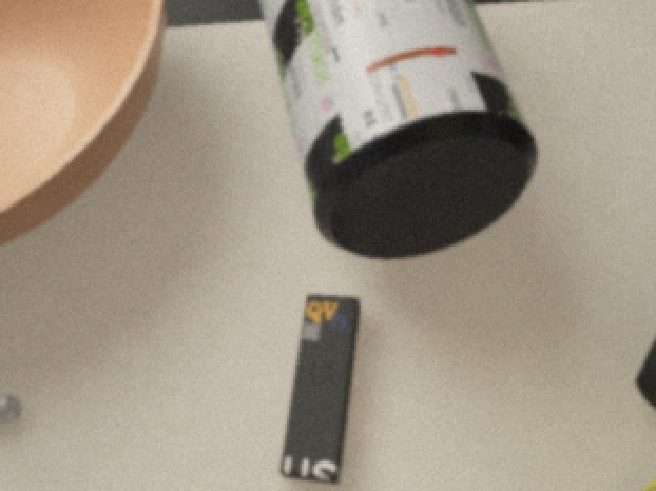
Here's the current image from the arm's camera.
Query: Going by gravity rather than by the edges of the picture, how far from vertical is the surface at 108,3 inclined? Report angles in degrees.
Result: 51
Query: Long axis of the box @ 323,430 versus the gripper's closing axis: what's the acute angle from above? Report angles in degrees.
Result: 81
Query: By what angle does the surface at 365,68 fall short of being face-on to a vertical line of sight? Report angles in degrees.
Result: 18
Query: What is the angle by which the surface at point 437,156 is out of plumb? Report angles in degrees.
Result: 0
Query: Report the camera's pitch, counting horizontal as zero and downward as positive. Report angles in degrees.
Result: 59
